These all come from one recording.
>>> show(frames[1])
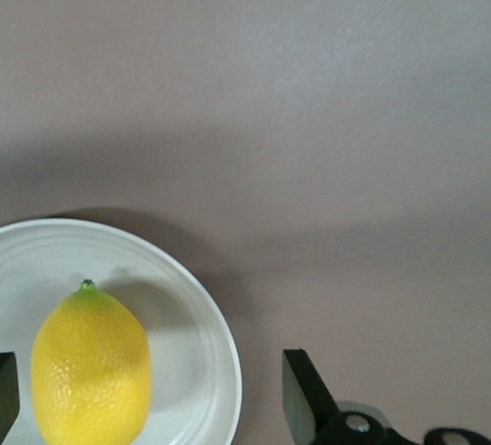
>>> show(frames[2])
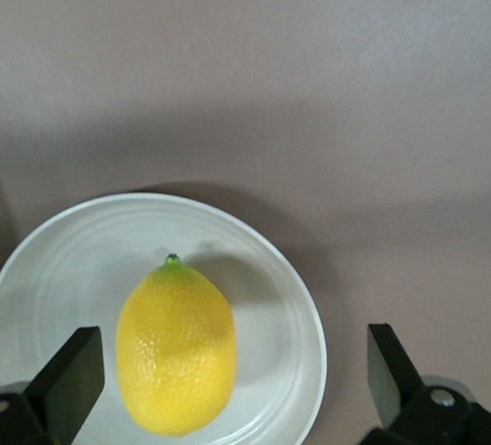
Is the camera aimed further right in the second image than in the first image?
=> No
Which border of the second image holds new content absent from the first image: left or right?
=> Left
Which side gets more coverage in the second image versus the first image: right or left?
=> Left
